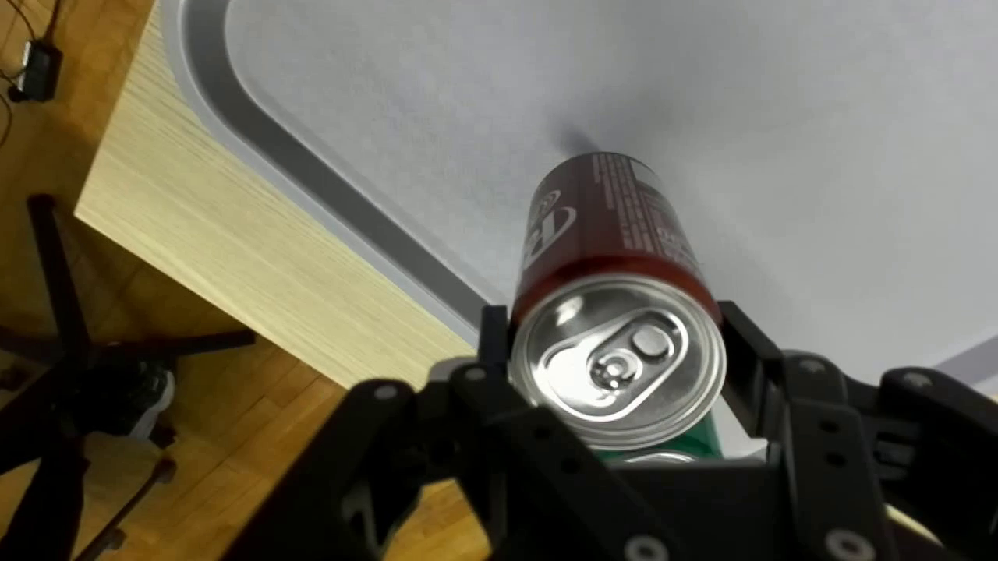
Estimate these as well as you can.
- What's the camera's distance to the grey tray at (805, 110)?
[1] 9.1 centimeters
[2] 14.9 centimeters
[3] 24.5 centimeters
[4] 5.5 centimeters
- [3]
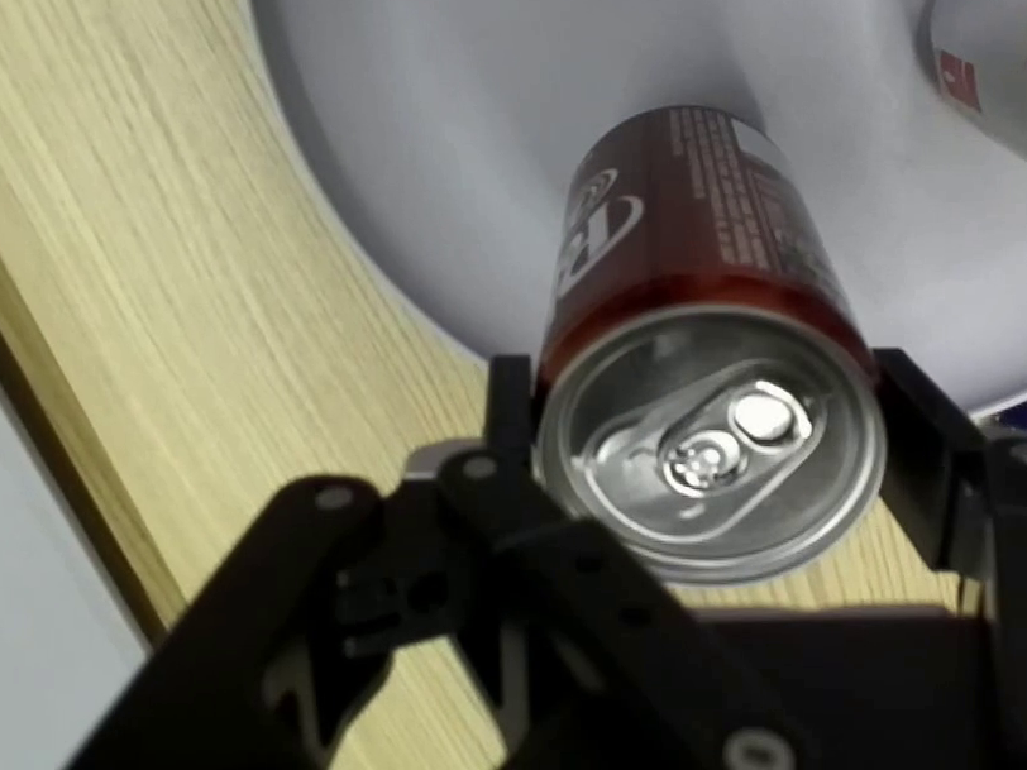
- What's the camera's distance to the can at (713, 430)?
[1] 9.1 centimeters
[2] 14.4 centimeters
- [2]
